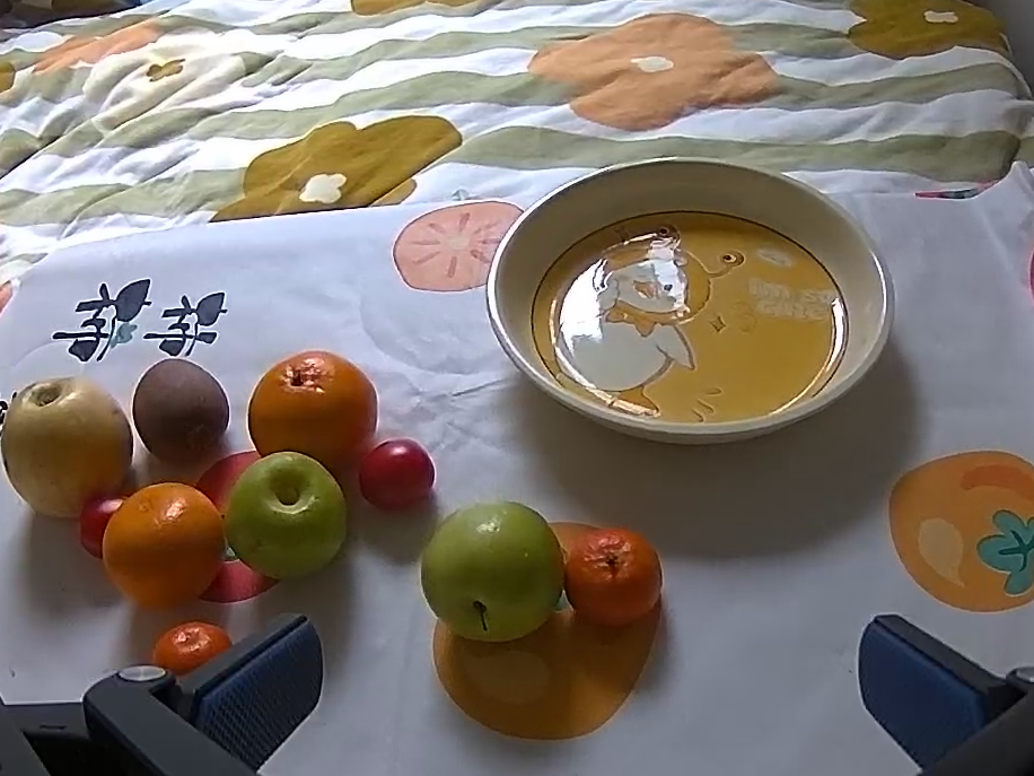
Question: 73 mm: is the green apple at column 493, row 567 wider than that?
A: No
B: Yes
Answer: A

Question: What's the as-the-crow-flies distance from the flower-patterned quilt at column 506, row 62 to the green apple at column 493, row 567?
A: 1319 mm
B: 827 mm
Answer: B

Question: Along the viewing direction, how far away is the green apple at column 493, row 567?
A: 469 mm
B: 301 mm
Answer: B

